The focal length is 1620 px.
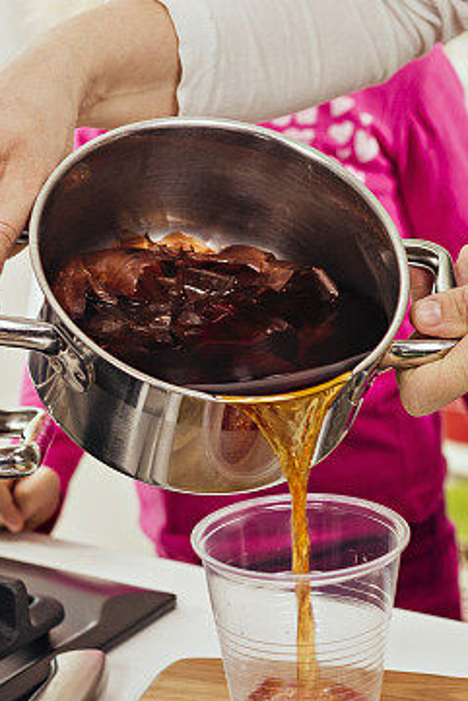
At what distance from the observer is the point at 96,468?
123 inches

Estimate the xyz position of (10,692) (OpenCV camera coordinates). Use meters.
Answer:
(-0.16, 0.24, 1.16)

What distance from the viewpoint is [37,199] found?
103 centimetres

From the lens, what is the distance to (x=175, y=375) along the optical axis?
3.17 feet

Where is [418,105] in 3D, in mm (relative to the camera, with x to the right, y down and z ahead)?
(210, -277, 1847)

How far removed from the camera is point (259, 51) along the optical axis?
4.46 feet

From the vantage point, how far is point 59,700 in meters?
1.11

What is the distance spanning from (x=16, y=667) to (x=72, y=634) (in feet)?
0.24

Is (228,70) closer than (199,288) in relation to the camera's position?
No

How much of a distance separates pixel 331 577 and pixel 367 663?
0.28 feet

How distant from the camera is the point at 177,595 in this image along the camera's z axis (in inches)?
54.4

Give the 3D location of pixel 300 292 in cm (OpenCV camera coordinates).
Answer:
(4, -4, 104)

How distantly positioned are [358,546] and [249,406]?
0.71 ft

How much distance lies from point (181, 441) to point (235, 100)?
1.61 ft

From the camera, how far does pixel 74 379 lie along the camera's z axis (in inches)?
38.1

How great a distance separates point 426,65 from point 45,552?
755 mm

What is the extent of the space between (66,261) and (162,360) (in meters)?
0.12

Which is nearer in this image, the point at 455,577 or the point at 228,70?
the point at 228,70

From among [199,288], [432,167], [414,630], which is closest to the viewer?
[199,288]

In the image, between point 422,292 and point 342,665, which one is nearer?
point 342,665

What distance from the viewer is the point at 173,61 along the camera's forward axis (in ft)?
4.34

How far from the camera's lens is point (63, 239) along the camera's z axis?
106 centimetres

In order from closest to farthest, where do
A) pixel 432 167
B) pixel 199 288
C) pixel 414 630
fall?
pixel 199 288 → pixel 414 630 → pixel 432 167
